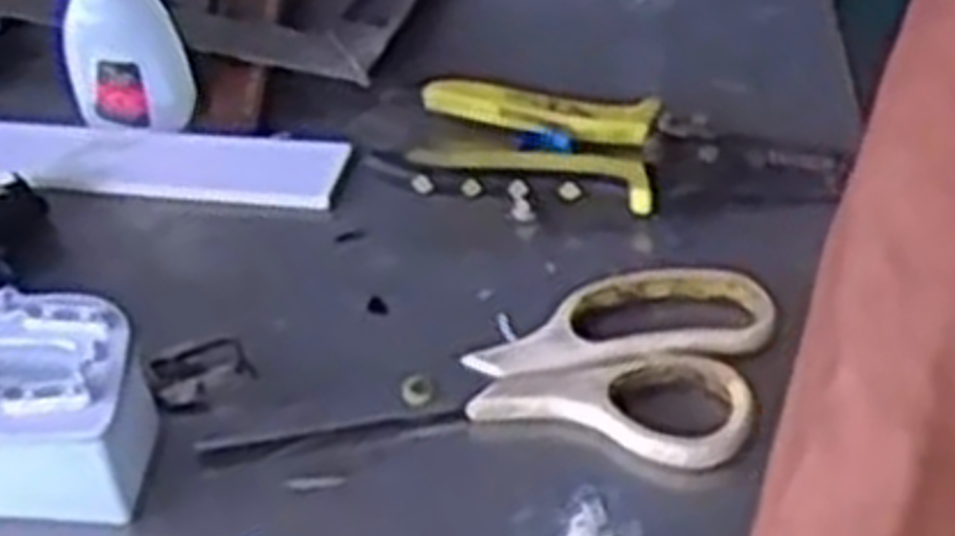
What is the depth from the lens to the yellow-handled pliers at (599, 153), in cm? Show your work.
Edge pixels: (420, 101), (842, 189)
Actual span across the view ~ 15.9 cm
Span in the image = sqrt((842 - 420)**2 + (189 - 101)**2) = 431 px
Focal length ~ 1830 px
Depth = focal length * actual span / span in the image = 1830 * 15.9 / 431 = 67.5 cm
